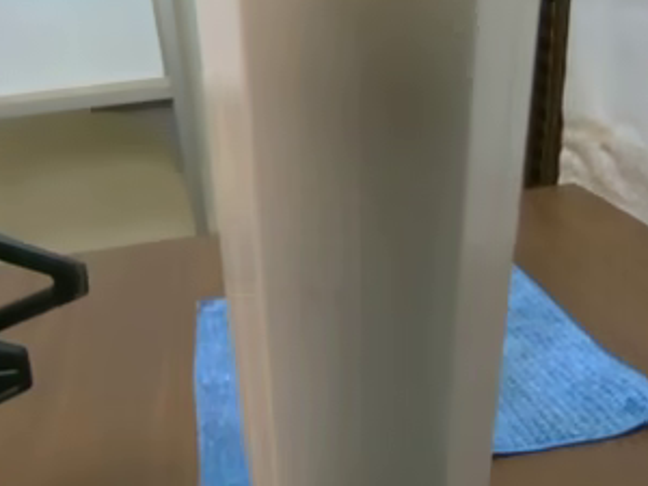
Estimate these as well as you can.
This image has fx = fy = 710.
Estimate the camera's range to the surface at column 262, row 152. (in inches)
2.0 inches

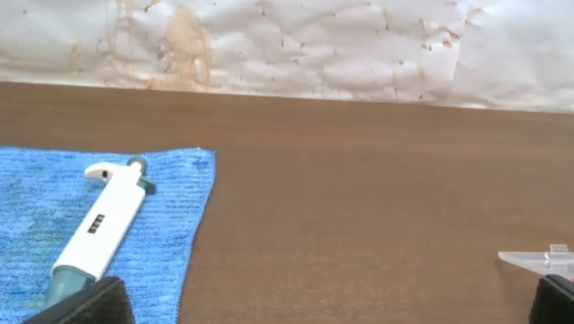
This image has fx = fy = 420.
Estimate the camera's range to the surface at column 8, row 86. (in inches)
23.2 inches

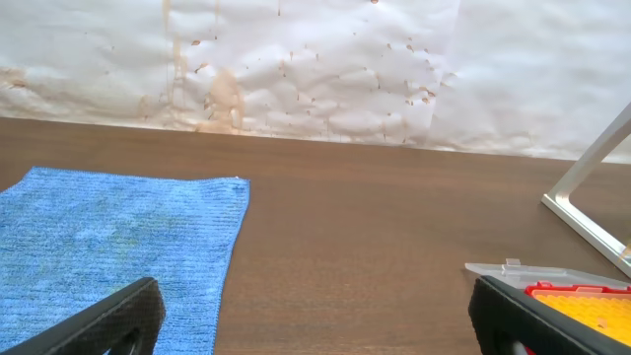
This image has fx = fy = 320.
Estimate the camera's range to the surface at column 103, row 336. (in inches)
3.0 inches

